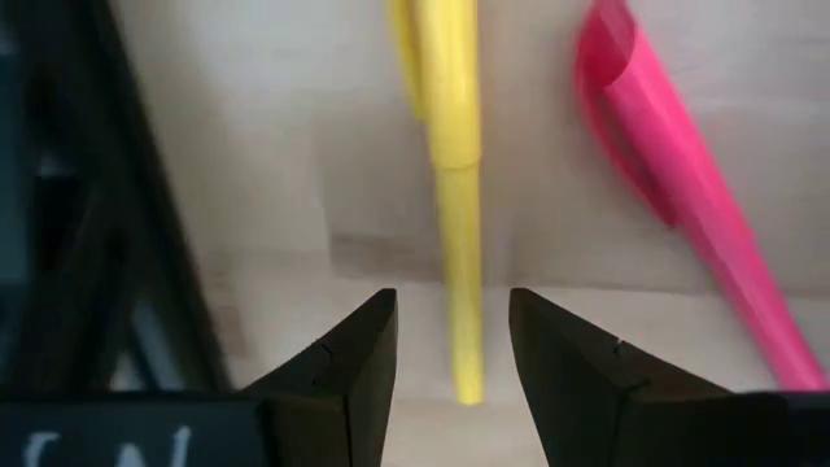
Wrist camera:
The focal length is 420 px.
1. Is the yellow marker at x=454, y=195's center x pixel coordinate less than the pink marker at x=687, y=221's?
Yes
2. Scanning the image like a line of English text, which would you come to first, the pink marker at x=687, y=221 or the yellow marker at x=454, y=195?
The yellow marker
